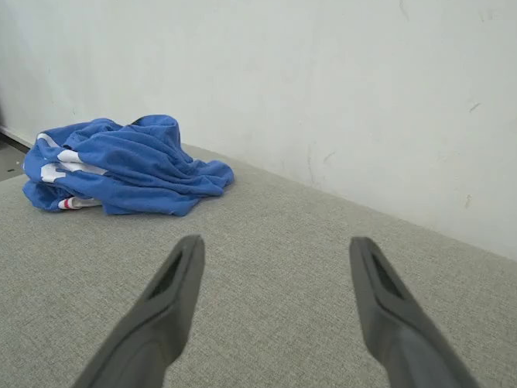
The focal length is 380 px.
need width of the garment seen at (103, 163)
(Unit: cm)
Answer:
10.0 centimeters.
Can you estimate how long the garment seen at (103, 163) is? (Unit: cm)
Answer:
23.4 centimeters.
